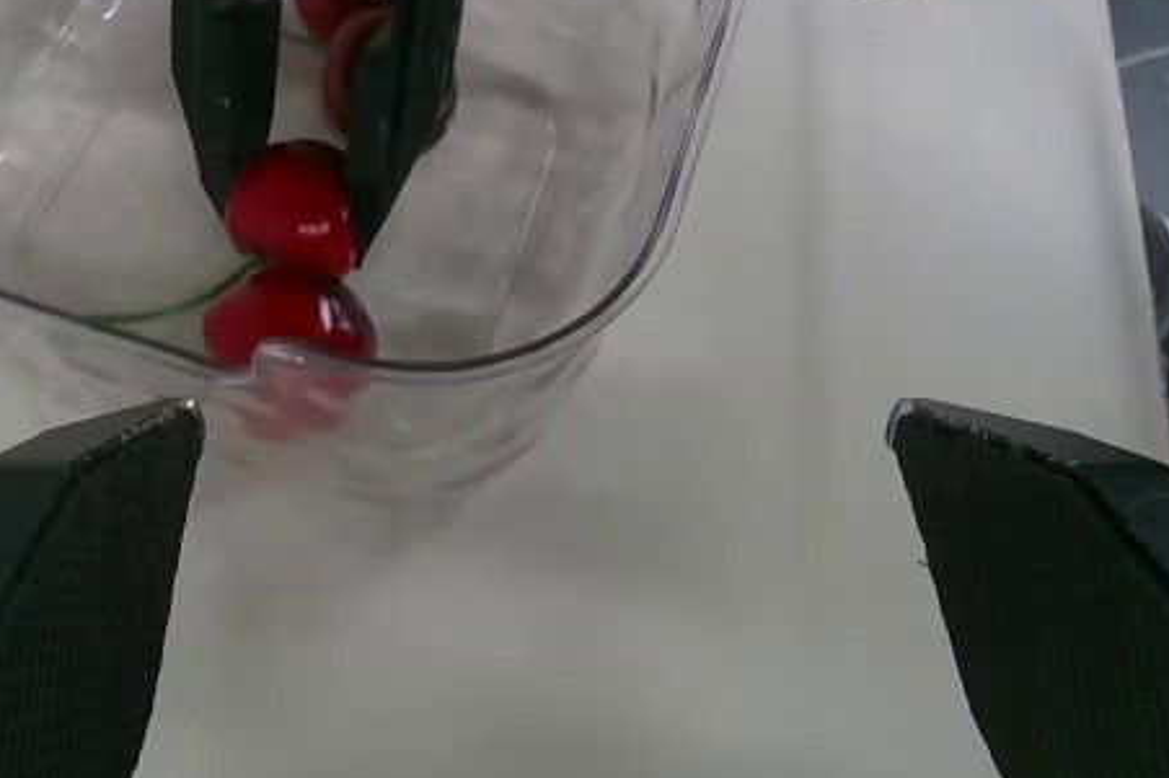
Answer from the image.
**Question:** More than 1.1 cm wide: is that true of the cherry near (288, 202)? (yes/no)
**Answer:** yes

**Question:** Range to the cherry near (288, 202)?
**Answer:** 8.2 in, roughly.

